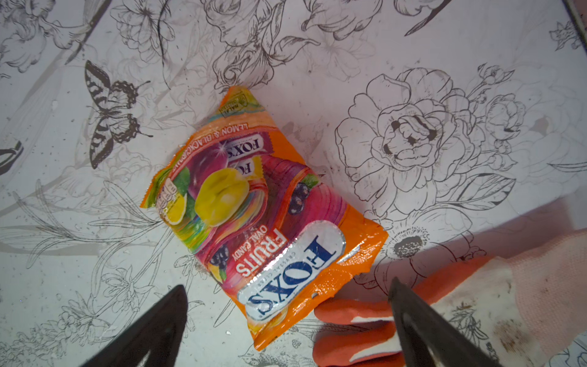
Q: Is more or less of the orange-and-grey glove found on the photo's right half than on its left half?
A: more
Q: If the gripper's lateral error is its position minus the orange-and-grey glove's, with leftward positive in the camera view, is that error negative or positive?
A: positive
